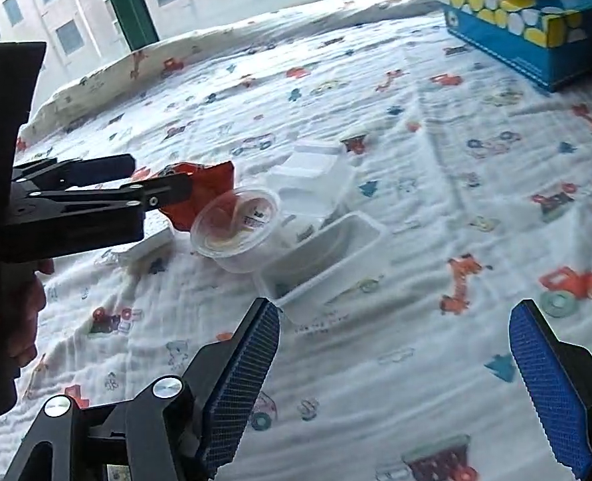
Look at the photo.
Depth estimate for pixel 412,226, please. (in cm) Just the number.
29.1
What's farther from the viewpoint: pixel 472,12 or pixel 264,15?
pixel 264,15
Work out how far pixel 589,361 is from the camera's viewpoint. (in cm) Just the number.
7.4
